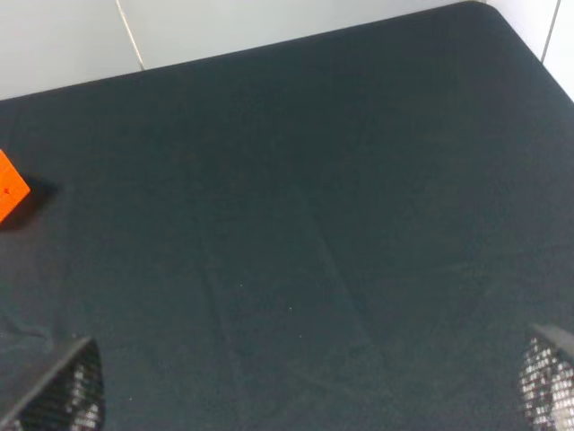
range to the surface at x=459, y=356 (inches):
14.3
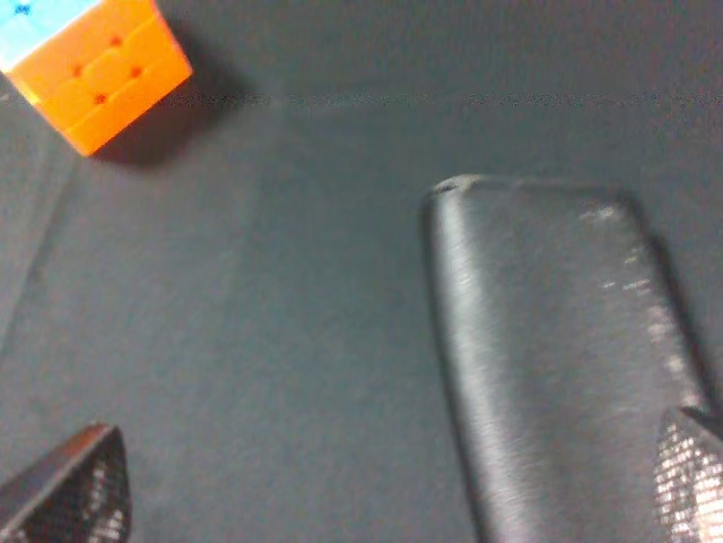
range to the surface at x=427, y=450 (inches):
9.1
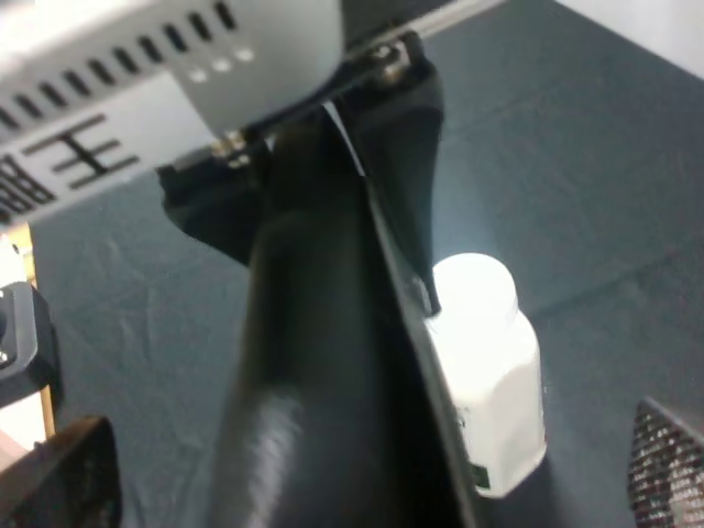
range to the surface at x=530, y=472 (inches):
15.2
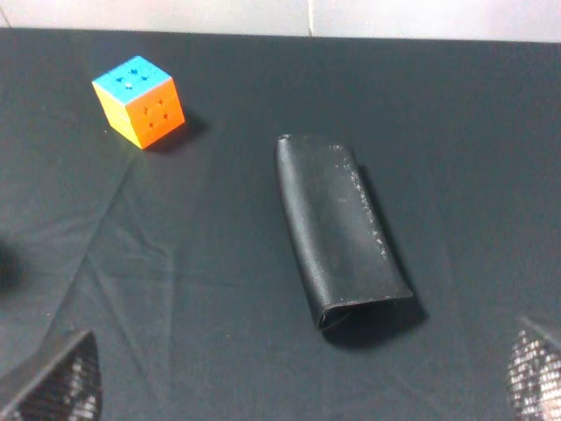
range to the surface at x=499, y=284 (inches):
15.8
